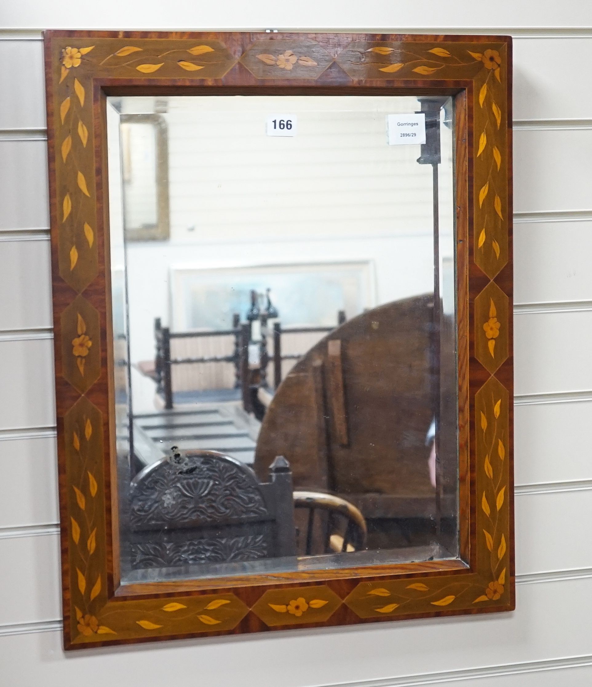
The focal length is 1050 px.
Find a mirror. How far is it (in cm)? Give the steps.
Pixel: (285, 332)
Endpoints: (282, 95), (285, 569)
Apparent span = √((285 - 282)² + (569 - 95)²) = 474 px
Real span ≈ 56.8 cm
Distance = focal length · real span / apparent span = 1050 · 56.8 / 474 = 125.8 cm
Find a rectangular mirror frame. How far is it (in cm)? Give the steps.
Pixel: (93, 319)
Endpoints: (271, 627), (280, 36)
Apparent span = √((280 - 271)² + (627 - 36)²) = 591 px
Real span ≈ 69.0 cm
Distance = focal length · real span / apparent span = 1050 · 69.0 / 591 = 122.6 cm
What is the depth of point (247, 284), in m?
1.254
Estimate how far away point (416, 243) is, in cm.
127.2
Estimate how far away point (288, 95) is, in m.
1.228
